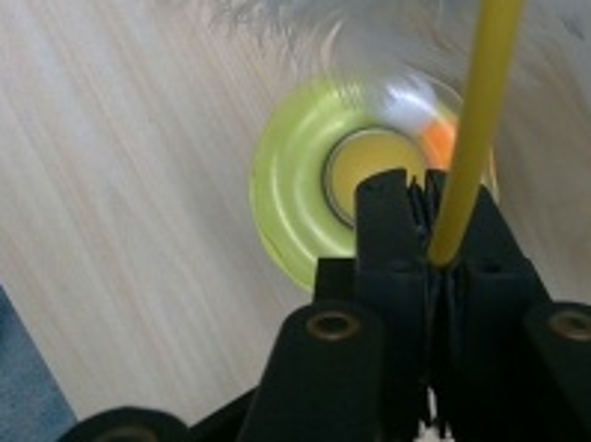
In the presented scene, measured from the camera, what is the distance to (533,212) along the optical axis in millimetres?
290

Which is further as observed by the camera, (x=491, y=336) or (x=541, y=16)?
(x=541, y=16)

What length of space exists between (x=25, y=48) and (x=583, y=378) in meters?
0.29

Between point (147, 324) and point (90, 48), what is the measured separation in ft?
0.42

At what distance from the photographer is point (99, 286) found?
305mm

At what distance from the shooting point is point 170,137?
29.6cm

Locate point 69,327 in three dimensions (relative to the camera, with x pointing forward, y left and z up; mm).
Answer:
(308, 101, -48)

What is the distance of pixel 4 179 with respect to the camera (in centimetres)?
30.2

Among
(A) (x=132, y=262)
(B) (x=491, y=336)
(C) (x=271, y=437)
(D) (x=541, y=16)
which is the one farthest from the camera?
(A) (x=132, y=262)

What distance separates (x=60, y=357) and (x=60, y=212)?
6.7 centimetres

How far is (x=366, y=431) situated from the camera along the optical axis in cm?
5.8

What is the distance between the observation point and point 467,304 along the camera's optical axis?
0.08 metres

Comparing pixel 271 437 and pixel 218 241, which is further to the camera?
pixel 218 241

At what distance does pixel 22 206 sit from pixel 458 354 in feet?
0.87

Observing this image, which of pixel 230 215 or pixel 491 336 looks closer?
pixel 491 336

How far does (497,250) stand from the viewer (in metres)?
0.09

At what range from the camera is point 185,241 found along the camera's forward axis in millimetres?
300

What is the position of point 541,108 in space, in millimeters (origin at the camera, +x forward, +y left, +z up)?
(285, -113, 52)

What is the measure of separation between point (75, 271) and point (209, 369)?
7.5 cm

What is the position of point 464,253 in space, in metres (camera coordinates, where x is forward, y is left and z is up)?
(0.085, -0.023, -0.004)

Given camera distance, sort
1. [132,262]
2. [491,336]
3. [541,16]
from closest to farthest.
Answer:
[491,336], [541,16], [132,262]

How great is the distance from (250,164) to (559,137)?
0.14 meters

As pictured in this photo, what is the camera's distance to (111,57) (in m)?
0.29
